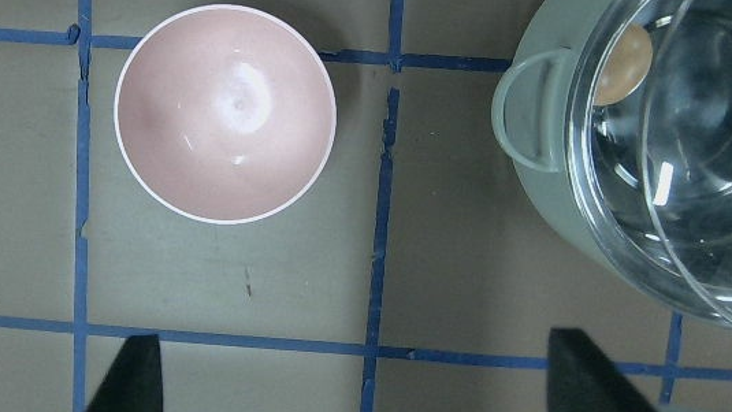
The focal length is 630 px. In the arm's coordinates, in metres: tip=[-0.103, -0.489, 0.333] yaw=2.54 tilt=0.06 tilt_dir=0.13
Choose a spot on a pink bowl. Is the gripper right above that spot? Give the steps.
Pink bowl: at (225, 104)
Where the gripper would land: (335, 133)
Gap right in the picture ≈ -0.083 m
Gap up in the picture ≈ 0.024 m
Picture right, in the arm's axes = (cos(yaw), sin(yaw)) = (cos(2.54), sin(2.54)) = (-0.824, 0.566)
Picture up, in the arm's axes = (-sin(yaw), cos(yaw)) = (-0.566, -0.824)
Move = gap right · picture right + gap up · picture up = -0.083 · (-0.824, 0.566) + 0.024 · (-0.566, -0.824) = (0.055, -0.067) m
Goal = tip + move = (-0.103, -0.489) + (0.055, -0.067) = (-0.048, -0.556) m
Distance to move = √(0.055² + (-0.067)²) = 0.087 m
Lined up (within 0.02 m)? 0.087 ≥ 0.02, so no
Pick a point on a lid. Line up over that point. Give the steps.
Lid: at (687, 108)
Where the gripper would land: (335, 133)
Gap right in the picture ≈ 0.243 m
Gap up in the picture ≈ 0.022 m
Picture right, in the arm's axes = (cos(yaw), sin(yaw)) = (cos(2.54), sin(2.54)) = (-0.824, 0.566)
Picture up, in the arm's axes = (-sin(yaw), cos(yaw)) = (-0.566, -0.824)
Move = gap right · picture right + gap up · picture up = 0.243 · (-0.824, 0.566) + 0.022 · (-0.566, -0.824) = (-0.213, 0.119) m
Goal = tip + move = (-0.103, -0.489) + (-0.213, 0.119) = (-0.316, -0.370) m
Distance to move = √((-0.213)² + 0.119²) = 0.244 m
Lined up to begin with (within 0.02 m)? 0.244 ≥ 0.02, so no
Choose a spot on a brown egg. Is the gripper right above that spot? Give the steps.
Brown egg: at (630, 60)
Where the gripper would land: (335, 133)
Gap right in the picture ≈ 0.188 m
Gap up in the picture ≈ 0.058 m
Picture right, in the arm's axes = (cos(yaw), sin(yaw)) = (cos(2.54), sin(2.54)) = (-0.824, 0.566)
Picture up, in the arm's axes = (-sin(yaw), cos(yaw)) = (-0.566, -0.824)
Move = gap right · picture right + gap up · picture up = 0.188 · (-0.824, 0.566) + 0.058 · (-0.566, -0.824) = (-0.188, 0.059) m
Goal = tip + move = (-0.103, -0.489) + (-0.188, 0.059) = (-0.291, -0.430) m
Distance to move = √((-0.188)² + 0.059²) = 0.197 m
Lined up (within 0.02 m)? 0.197 ≥ 0.02, so no
